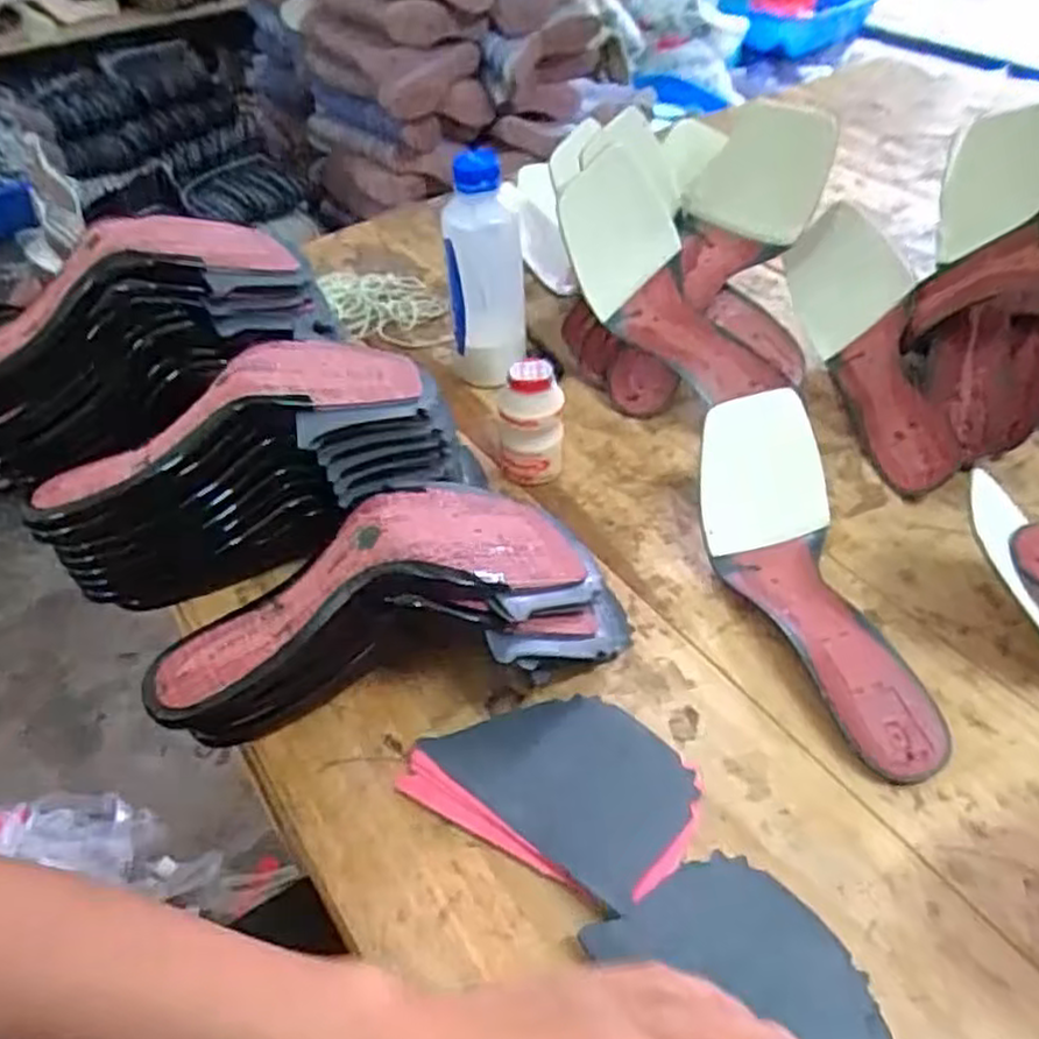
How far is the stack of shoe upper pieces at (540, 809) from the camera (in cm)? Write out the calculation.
Edge pixels: (422, 740), (664, 879)
True size ≈ 14.2 cm
Size in pixels = √((664 - 422)² + (879 - 740)²) = 279 px
Focal length ≈ 840 px
Depth = focal length · true size / size in pixels = 840 · 14.2 / 279 = 42.8 cm
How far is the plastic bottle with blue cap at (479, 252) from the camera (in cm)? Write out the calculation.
Edge pixels: (469, 149), (497, 387)
True size ≈ 17.8 cm
Size in pixels = √((497 - 469)² + (387 - 149)²) = 240 px
Depth = focal length · true size / size in pixels = 840 · 17.8 / 240 = 62.3 cm
